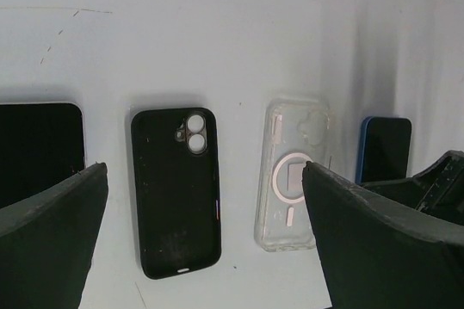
Euclidean distance to the black case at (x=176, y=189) from fingertips (inches):
6.2
the white-edged phone offset from fingertips along pointing direction (inches):
2.8
left/right shift for the white-edged phone (inches):
left 5.2
